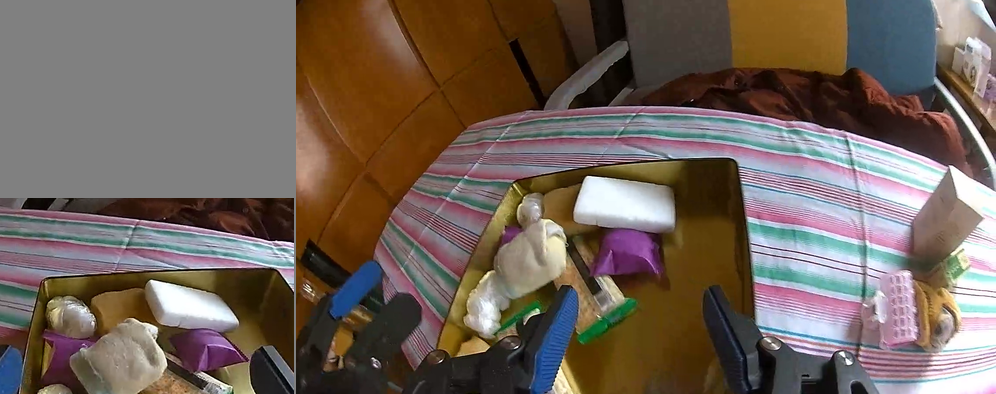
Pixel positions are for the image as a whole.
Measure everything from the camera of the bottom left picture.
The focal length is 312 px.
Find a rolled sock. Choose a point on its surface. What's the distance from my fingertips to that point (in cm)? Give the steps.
Where the fingertips would meet: pixel (134, 342), depth ≈ 13.1 cm
Rolled sock: pixel (118, 361), depth ≈ 23.4 cm
Ahead = object depth - fingertip depth = 23.4 - 13.1 = 10.3 cm
Right of the fingertips ≈ -1.2 cm
Down from the fingertips ≈ 4.3 cm
Total distance = √(ahead² + right² + down²) = √(10.3² + (-1.2)² + 4.3²) = 11.2 cm
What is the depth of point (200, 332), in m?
0.295
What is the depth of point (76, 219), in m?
0.535
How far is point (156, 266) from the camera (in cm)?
43.5
